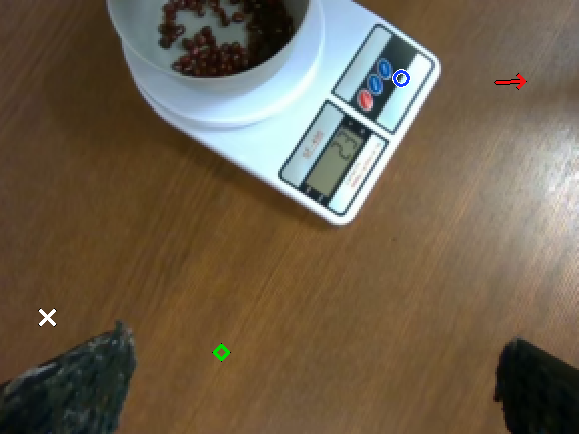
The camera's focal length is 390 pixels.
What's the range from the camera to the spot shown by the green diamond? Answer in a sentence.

I'd say 28.7 cm.

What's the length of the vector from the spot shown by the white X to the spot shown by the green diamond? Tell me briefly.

About 12.9 cm.

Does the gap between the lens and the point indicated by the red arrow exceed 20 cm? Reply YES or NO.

YES.

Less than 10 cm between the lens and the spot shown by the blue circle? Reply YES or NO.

NO.

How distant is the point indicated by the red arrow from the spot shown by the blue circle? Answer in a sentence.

My estimate is 10.8 cm.

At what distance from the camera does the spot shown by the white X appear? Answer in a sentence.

That's 29.8 cm.

